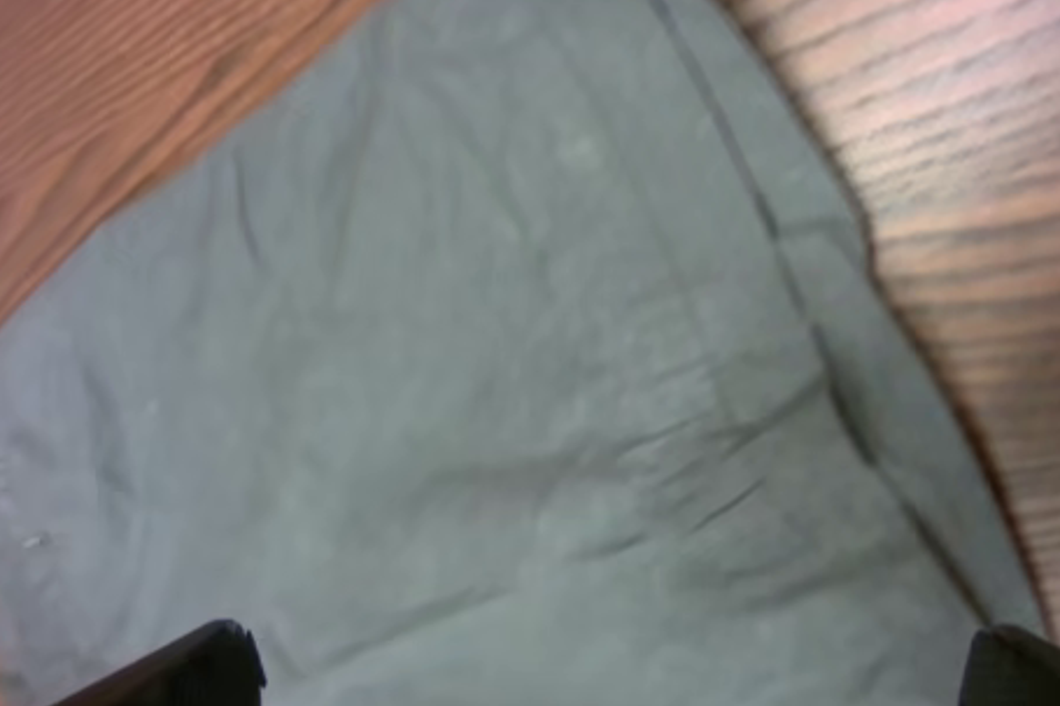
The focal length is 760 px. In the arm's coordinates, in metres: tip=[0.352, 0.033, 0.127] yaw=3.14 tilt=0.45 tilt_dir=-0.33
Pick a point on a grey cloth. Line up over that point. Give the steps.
Grey cloth: at (460, 399)
Going straight down, the gripper lands at: (817, 383)
Offset right in the picture: about -0.126 m
Offset up in the picture: about -0.023 m
Picture right, in the arm's axes = (cos(yaw), sin(yaw)) = (cos(3.14), sin(3.14)) = (-1.000, 0.002)
Picture up, in the arm's axes = (-sin(yaw), cos(yaw)) = (-0.002, -1.000)
Move = offset right * picture right + offset up * picture up = -0.126 * (-1.000, 0.002) + (-0.023) * (-0.002, -1.000) = (0.126, 0.023) m
Goal = tip + move = (0.352, 0.033) + (0.126, 0.023) = (0.478, 0.056) m
Distance to move = sqrt(0.126^2 + 0.023^2) = 0.128 m
Lined up before the move (within 0.02 m)? 0.128 >= 0.02, so no
